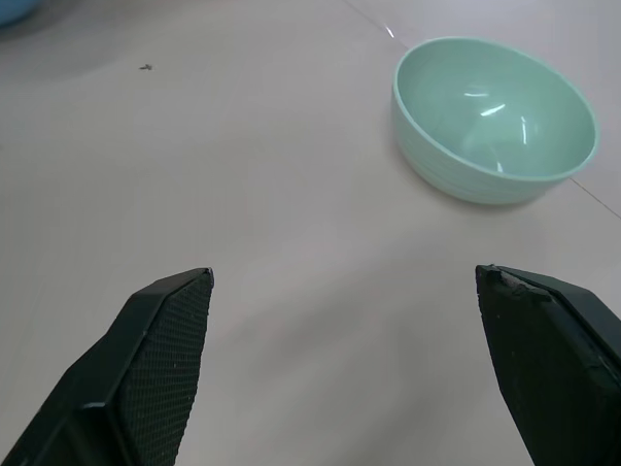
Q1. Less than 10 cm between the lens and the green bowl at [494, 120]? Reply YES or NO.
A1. NO.

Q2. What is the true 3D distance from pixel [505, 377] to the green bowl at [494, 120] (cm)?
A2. 27.8

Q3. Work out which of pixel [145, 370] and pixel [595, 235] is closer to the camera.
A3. pixel [145, 370]

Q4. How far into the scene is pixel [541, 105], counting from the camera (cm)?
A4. 29.5

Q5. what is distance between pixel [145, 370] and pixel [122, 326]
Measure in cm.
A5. 1.0

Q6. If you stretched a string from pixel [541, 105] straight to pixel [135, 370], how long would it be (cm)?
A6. 32.6

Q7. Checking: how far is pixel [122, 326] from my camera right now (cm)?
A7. 6.9

